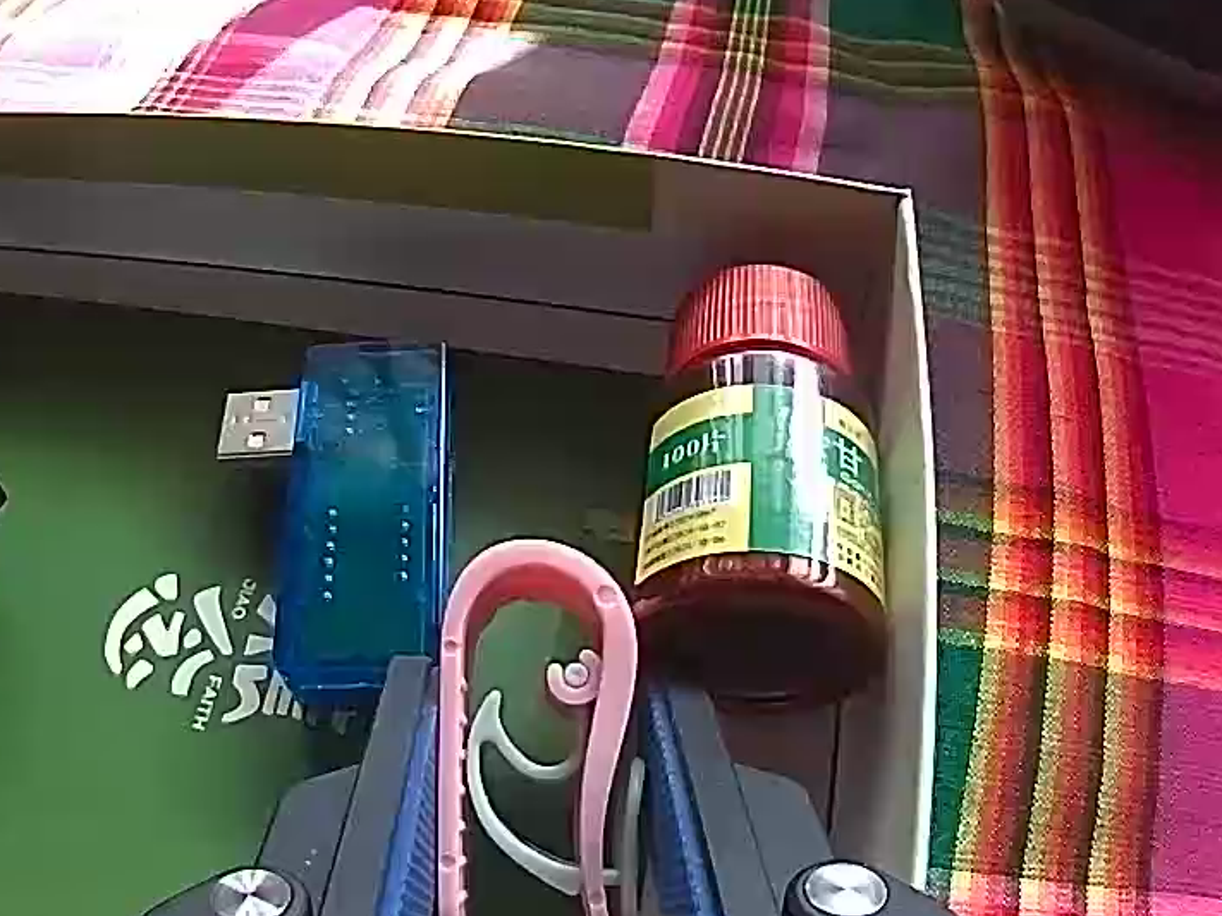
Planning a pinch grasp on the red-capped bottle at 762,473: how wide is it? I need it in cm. About 2.9 centimetres.
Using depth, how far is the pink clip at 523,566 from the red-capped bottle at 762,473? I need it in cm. Close to 3.0 centimetres.
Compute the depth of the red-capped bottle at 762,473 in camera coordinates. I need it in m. Depth: 0.123 metres.
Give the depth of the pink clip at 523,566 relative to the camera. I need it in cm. Estimated at 12.5 centimetres.
